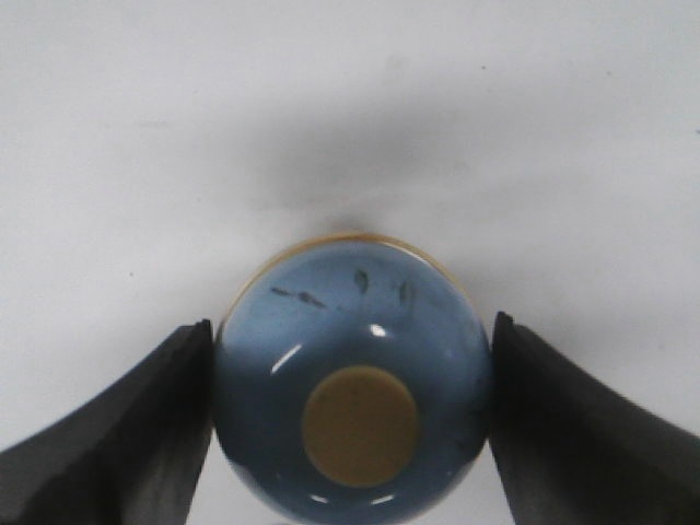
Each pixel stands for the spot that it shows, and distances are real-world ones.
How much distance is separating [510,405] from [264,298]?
0.05 metres

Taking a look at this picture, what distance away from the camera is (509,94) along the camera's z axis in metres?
0.18

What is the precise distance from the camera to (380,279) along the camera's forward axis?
0.10 meters

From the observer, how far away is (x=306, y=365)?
3.69 inches

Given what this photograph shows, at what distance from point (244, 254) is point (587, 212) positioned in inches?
4.70

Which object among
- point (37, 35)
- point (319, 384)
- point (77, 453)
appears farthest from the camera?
point (37, 35)

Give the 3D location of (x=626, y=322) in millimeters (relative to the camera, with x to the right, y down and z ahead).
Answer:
(97, 30, 191)

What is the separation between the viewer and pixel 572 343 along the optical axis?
191 millimetres

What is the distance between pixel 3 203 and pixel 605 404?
0.18 metres

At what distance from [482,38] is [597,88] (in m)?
0.04

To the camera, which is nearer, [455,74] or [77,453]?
[77,453]

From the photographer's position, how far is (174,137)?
178 mm

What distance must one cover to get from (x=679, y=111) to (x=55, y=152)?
211mm

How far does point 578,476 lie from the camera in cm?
8.1

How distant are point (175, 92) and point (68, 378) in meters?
0.10

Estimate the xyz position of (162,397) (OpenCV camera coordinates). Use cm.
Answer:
(-3.1, 2.6, 8.8)

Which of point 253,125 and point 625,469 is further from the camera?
point 253,125

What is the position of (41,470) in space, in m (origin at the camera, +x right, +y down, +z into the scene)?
(-0.037, 0.027, 0.064)

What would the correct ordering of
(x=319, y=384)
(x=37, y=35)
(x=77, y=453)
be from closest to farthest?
(x=77, y=453) → (x=319, y=384) → (x=37, y=35)

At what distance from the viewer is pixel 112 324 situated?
18.1cm

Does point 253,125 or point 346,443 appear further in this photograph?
point 253,125

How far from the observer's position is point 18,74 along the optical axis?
0.17 metres

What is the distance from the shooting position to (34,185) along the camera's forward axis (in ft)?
0.58
